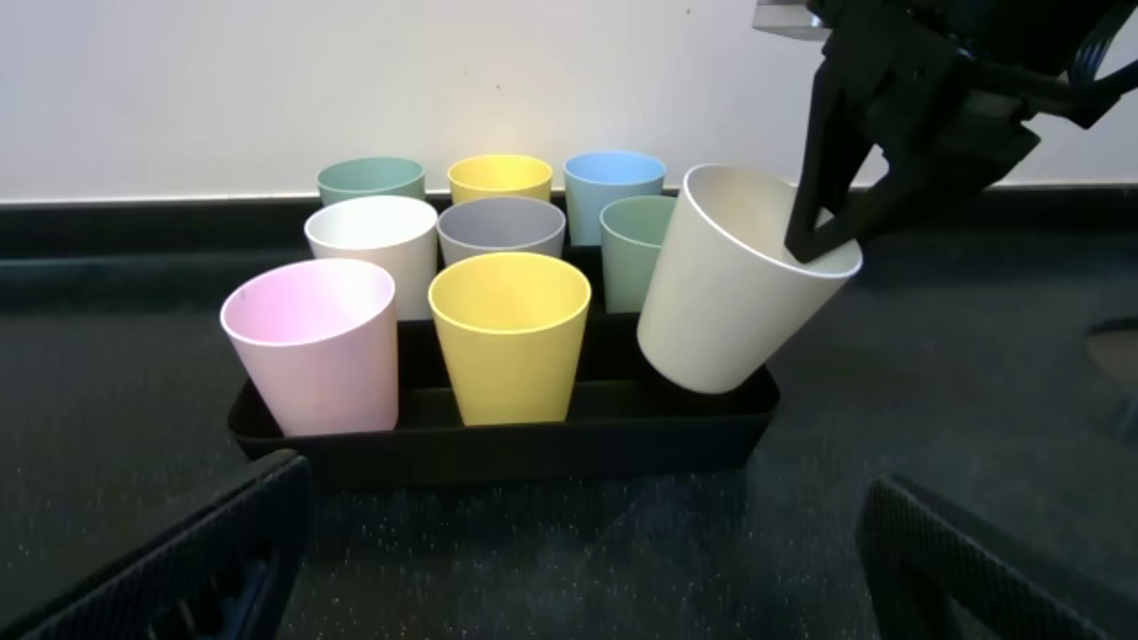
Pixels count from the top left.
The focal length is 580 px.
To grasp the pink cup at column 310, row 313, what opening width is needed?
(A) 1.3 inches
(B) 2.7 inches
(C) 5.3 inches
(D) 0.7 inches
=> (B)
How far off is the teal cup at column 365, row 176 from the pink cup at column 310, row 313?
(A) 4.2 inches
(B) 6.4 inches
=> (B)
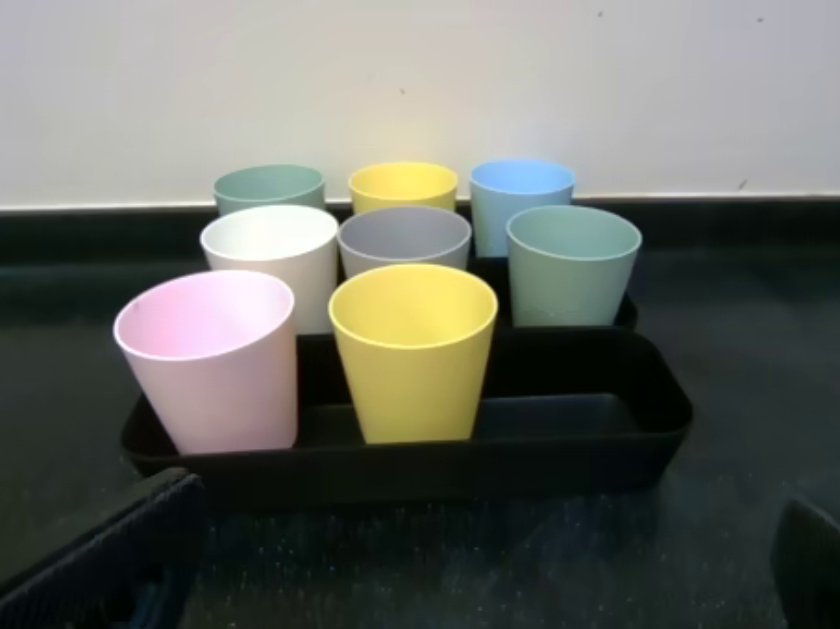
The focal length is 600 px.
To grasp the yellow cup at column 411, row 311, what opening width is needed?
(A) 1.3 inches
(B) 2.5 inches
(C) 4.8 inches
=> (B)
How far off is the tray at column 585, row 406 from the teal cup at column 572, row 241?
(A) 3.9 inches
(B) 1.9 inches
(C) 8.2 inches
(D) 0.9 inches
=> (A)
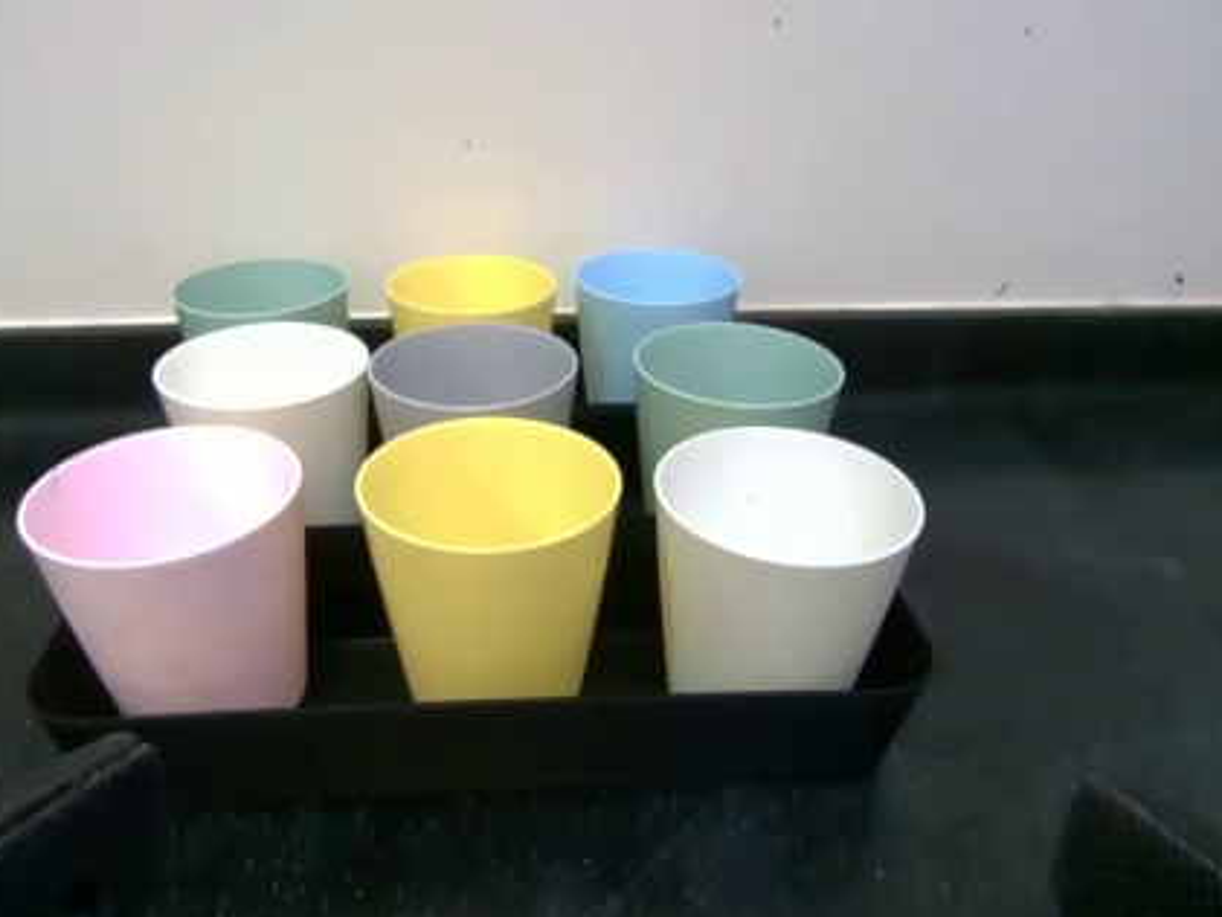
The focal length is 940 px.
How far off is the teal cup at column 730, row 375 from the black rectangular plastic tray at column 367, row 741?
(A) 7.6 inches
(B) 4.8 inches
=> (A)
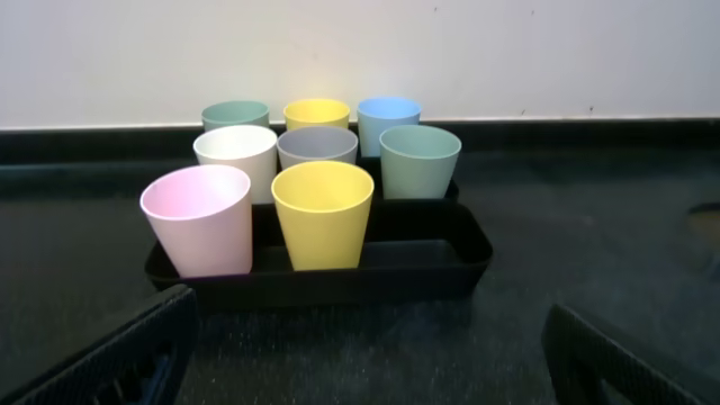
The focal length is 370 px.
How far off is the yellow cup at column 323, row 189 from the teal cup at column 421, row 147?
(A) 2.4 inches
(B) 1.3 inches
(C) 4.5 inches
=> (C)
